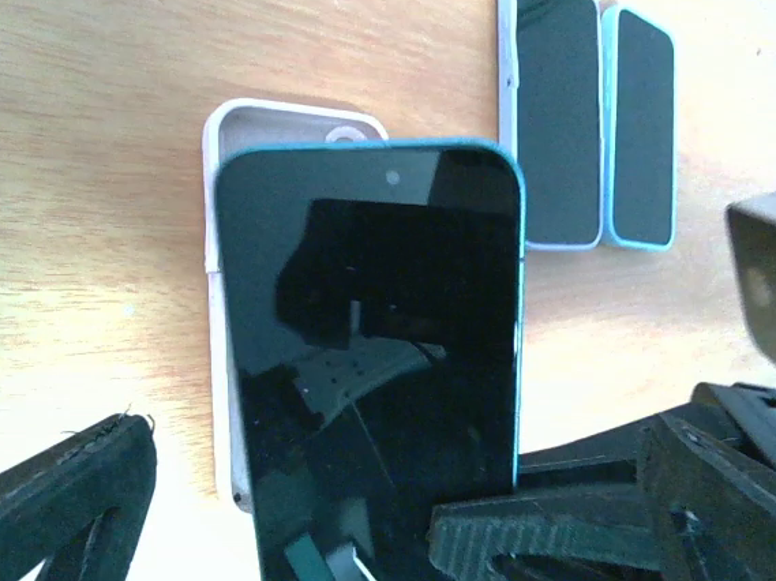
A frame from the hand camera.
**Turned upside down by a half turn, would the image show the light blue case at pixel <613, 14> in its right half?**
no

**If this image were split down the middle into two tiles, which tile would hold the part of the light blue case at pixel <613, 14>, left or right?**
right

